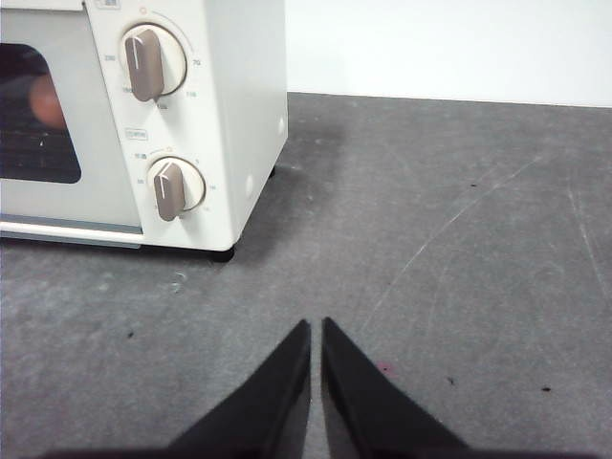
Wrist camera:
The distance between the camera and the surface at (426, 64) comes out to 25 inches.
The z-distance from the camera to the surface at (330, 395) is 4 inches.
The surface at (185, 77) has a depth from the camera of 9 inches.
